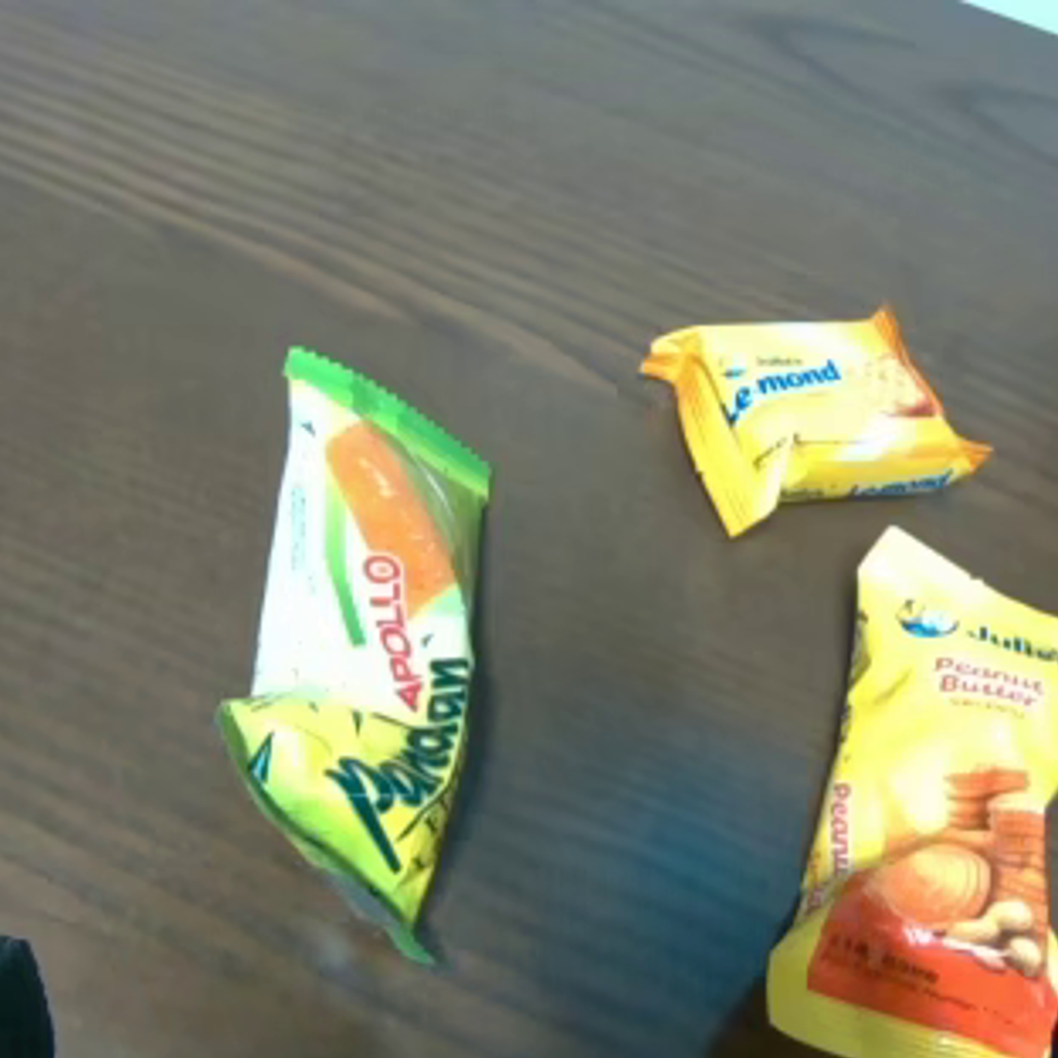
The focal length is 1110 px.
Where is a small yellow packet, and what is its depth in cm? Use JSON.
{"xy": [815, 418], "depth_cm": 28.2}
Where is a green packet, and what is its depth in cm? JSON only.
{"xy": [361, 645], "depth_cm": 21.3}
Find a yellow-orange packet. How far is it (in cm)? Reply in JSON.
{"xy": [961, 815], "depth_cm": 21.2}
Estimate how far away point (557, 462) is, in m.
0.287
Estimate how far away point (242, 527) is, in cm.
25.5
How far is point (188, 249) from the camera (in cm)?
30.8
